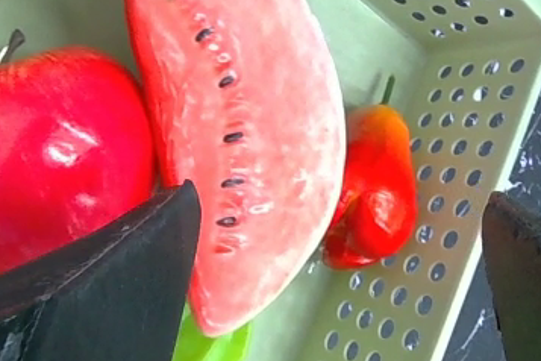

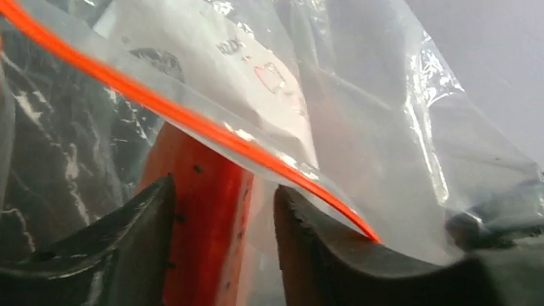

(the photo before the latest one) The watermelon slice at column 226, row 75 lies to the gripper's left.
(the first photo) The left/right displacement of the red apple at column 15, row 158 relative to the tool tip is 3 inches to the left.
